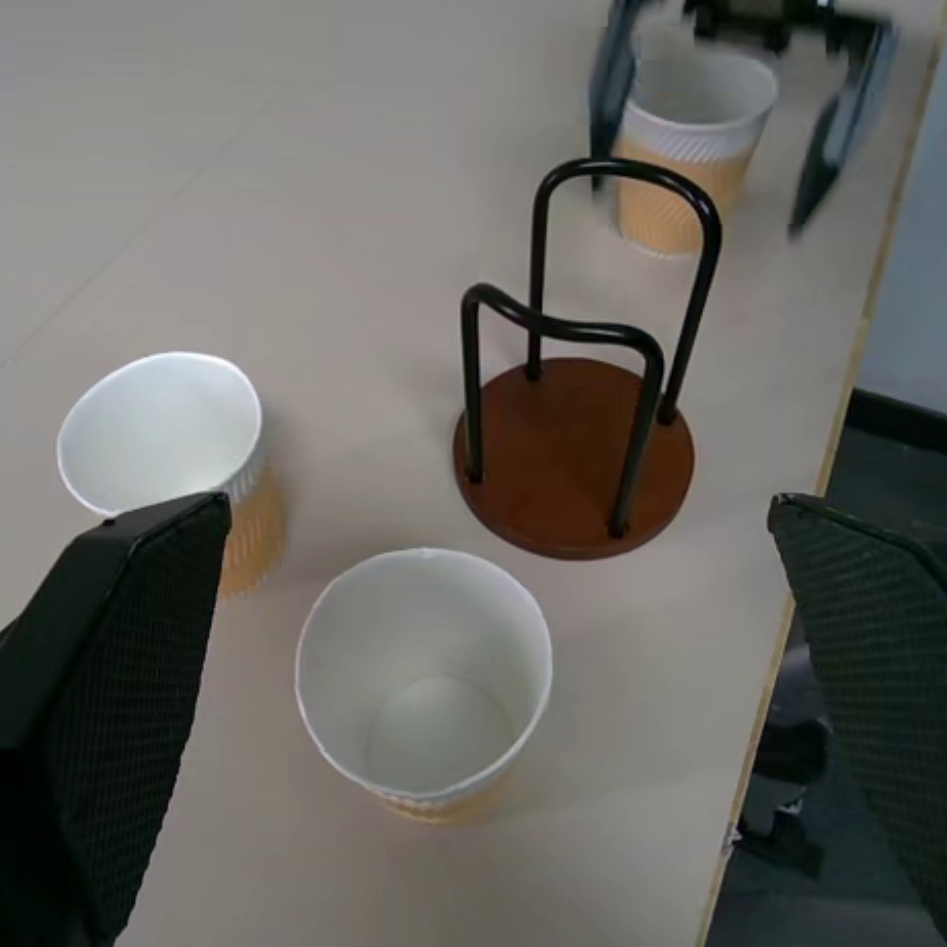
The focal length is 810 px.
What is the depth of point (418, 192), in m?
0.48
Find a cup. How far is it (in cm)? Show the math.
Location: (167, 428)
Edge pixels: (88, 388), (283, 518)
Size in pixels = sqrt((283 - 88)**2 + (518 - 388)**2) = 234 px
Physical size ~ 9.0 cm
Distance = focal length * physical size / size in pixels = 810 * 9.0 / 234 = 31.2 cm
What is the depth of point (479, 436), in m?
0.33
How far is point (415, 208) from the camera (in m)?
0.47
